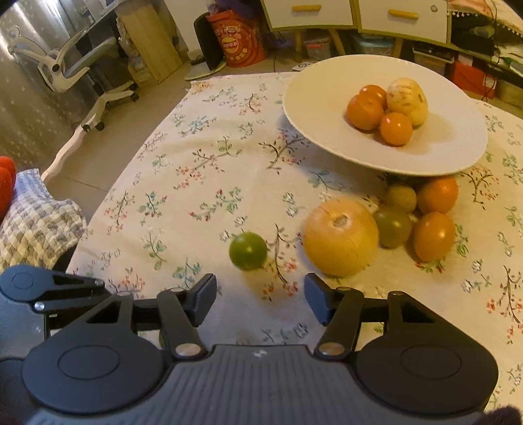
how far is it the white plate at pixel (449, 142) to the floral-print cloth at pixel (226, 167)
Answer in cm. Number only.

22.7

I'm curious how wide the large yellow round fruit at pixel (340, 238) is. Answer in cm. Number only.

4.9

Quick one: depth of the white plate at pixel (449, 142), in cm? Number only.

16.5

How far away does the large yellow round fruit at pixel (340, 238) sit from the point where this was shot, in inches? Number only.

5.5

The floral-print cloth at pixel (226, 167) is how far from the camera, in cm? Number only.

24.7

